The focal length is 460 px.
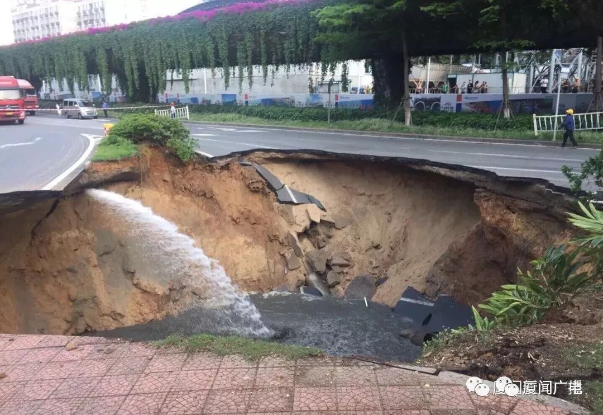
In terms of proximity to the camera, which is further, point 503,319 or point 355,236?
point 355,236

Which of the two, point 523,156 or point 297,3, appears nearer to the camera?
point 523,156

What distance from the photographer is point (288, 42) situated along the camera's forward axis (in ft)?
85.7

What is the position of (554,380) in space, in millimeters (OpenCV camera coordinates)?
(2074, 1419, 3807)

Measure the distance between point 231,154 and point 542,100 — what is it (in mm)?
15745

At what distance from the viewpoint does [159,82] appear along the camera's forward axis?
1275 inches

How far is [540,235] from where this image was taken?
27.3 feet

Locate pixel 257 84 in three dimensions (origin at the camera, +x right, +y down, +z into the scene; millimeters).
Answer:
(-3595, -10098, 38031)

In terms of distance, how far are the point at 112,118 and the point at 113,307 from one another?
1035 inches

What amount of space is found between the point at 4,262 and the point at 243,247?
17.5 ft

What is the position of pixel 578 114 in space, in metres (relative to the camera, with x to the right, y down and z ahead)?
(10.28, -3.46, 17.23)

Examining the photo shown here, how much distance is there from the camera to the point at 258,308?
34.4 feet

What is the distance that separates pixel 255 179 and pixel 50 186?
207 inches

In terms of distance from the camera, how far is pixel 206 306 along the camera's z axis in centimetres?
983

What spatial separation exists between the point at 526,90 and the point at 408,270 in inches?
1045

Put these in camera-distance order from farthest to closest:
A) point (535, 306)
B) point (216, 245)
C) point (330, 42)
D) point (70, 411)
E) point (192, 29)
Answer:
point (192, 29), point (330, 42), point (216, 245), point (535, 306), point (70, 411)

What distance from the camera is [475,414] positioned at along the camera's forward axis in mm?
3527

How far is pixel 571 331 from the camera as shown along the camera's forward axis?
4.48 metres

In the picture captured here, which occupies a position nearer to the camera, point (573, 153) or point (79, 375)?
point (79, 375)

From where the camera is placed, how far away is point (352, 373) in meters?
4.18

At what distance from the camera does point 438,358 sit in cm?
454

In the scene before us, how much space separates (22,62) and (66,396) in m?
46.6

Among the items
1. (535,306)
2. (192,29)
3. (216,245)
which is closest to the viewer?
(535,306)
